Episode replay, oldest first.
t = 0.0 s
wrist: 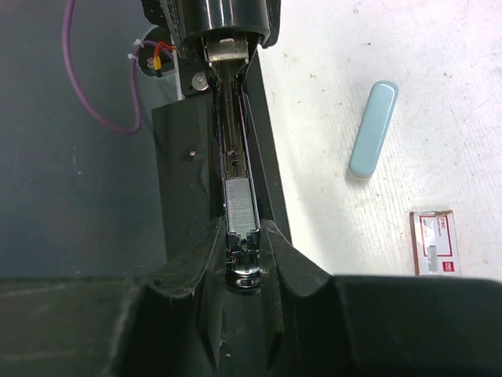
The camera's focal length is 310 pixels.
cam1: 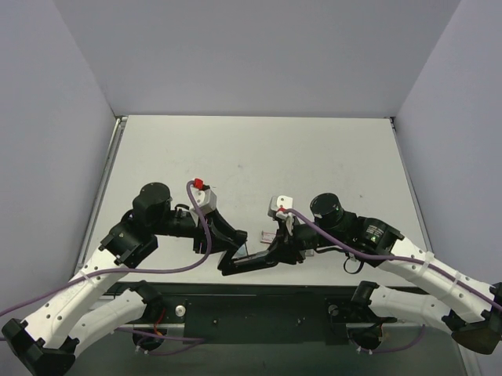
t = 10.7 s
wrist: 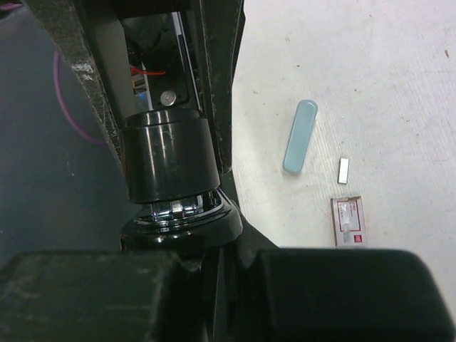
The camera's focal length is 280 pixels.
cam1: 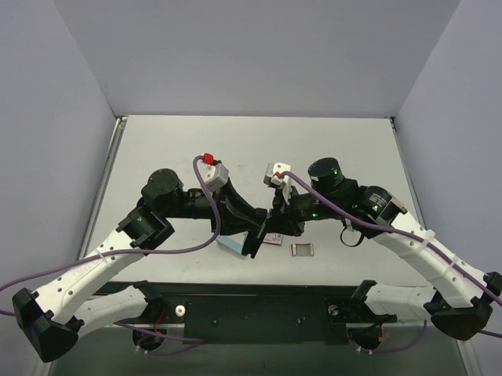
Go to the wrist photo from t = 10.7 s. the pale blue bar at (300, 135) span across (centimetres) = 2.8
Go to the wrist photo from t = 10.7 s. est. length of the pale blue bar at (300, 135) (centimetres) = 10.3
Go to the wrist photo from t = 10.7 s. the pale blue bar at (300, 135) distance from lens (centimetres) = 38.9
